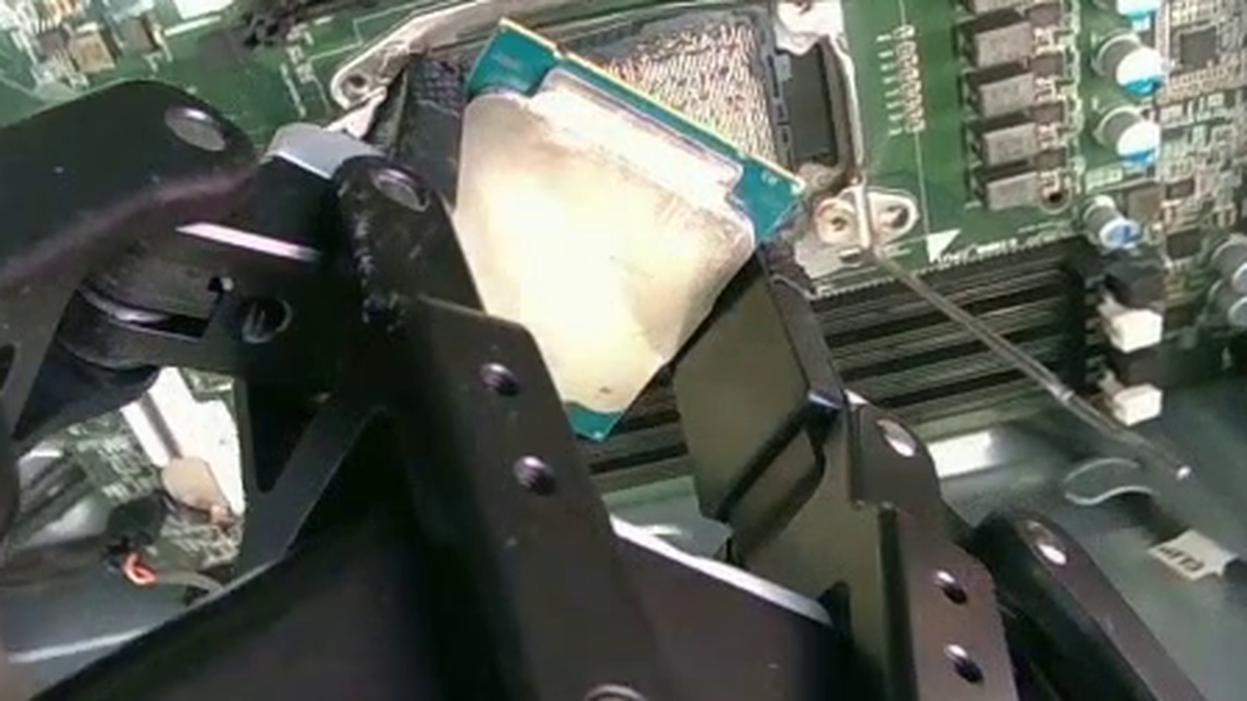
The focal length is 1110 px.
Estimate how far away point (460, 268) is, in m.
0.104
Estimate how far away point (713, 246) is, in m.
0.144
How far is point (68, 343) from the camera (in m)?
0.096
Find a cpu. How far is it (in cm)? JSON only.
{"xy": [591, 237], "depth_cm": 14.3}
